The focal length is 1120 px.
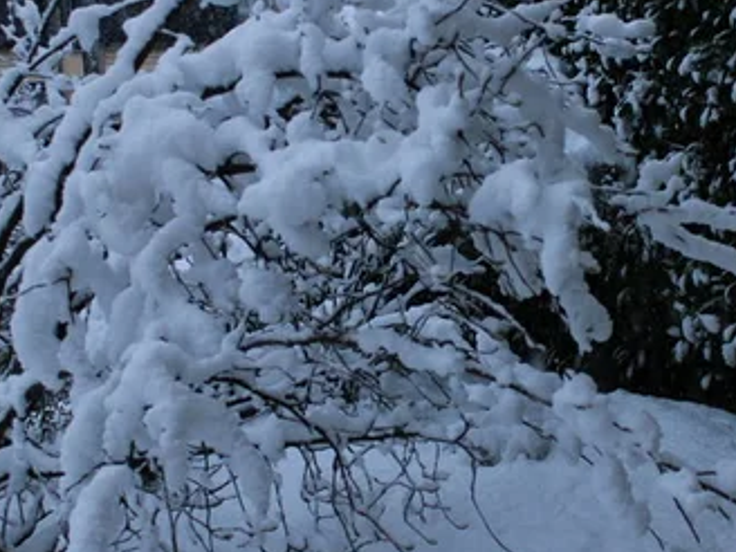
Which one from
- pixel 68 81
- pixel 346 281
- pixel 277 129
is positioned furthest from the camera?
pixel 68 81

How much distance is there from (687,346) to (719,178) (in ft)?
2.32

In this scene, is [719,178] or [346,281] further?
[719,178]

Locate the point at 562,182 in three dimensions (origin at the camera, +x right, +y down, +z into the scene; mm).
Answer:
(320, -153, 1829)

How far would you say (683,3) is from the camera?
430cm

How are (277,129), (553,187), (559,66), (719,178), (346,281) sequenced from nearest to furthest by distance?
1. (553,187)
2. (277,129)
3. (346,281)
4. (719,178)
5. (559,66)

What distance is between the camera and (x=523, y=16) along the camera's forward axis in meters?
2.25

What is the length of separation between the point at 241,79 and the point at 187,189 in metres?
0.36

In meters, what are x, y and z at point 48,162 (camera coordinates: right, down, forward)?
(-0.61, -0.22, 2.22)

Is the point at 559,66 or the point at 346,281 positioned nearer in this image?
the point at 346,281

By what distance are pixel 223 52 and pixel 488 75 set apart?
54 cm

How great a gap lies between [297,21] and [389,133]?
35cm

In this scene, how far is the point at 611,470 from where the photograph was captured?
1.87m

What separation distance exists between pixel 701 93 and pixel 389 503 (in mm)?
2014

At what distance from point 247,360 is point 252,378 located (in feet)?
0.15

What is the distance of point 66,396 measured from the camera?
3.01 m

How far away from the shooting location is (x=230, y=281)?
2056 mm

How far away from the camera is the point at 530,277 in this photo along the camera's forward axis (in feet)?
7.14

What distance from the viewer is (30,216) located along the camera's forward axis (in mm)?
2213

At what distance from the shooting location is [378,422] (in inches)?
103

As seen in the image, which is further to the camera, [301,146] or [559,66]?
[559,66]

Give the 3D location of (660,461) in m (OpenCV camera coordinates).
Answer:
(0.49, 0.31, 1.87)

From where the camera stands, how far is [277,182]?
1.78m
